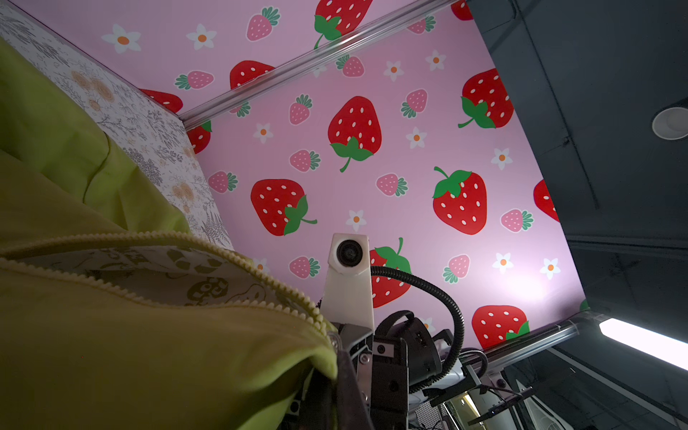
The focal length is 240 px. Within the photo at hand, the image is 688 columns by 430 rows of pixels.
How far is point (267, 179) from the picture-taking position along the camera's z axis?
2.419 ft

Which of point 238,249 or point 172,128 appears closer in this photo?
point 172,128

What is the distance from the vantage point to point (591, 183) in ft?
6.887

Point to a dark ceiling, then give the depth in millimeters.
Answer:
(614, 111), 1790 millimeters

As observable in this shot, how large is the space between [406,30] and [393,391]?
0.866m

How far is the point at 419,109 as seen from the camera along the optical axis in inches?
28.15

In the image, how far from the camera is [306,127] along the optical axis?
2.395 feet

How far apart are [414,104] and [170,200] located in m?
0.684

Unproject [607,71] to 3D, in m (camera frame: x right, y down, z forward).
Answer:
(1.973, -1.042, 1.739)

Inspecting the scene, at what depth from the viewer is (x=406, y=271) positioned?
72.6 centimetres

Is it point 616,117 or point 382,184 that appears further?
point 616,117

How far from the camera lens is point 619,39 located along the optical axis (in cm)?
163.0

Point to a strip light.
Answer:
[644,341]

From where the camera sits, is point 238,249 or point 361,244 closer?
point 361,244

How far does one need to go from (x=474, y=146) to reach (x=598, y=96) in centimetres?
207.9

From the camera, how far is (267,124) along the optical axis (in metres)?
0.734

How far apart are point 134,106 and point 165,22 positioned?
166 millimetres

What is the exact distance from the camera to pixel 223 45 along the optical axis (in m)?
0.563

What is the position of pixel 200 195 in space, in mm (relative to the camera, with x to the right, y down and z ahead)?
(-344, -72, 616)
